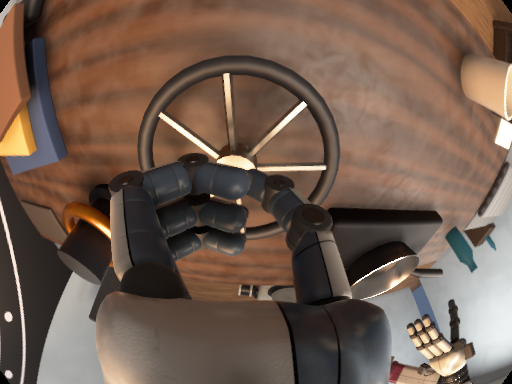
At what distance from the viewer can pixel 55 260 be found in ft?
1.736

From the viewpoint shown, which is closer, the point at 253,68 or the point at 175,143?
the point at 253,68

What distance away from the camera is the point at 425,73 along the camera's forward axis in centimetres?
13.7

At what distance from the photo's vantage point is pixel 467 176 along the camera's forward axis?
0.751ft

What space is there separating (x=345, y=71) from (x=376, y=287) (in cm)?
42.3

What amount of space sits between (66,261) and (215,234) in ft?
0.841

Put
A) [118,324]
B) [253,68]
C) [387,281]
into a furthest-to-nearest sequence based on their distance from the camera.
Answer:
[387,281] → [253,68] → [118,324]

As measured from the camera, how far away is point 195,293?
7.073ft

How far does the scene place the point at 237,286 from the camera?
77.74 inches

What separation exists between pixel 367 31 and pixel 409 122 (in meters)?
0.131

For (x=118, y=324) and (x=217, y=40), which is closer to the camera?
(x=118, y=324)

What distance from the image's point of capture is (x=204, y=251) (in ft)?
1.076

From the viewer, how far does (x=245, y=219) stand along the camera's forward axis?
0.099m

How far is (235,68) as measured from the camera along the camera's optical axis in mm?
112

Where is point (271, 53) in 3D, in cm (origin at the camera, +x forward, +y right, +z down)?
(14.8, 1.5, -13.5)

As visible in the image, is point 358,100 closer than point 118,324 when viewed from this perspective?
No

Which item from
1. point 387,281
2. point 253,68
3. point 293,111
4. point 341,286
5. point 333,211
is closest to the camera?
point 341,286

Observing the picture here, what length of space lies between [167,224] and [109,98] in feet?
0.660

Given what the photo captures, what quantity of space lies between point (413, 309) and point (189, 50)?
4657 mm

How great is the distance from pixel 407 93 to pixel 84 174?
0.491 meters

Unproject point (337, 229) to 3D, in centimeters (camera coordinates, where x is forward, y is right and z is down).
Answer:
(23.8, 11.2, 5.1)

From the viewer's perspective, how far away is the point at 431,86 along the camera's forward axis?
14.5 centimetres

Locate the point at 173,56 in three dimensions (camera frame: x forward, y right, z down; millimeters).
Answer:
(144, -84, -138)
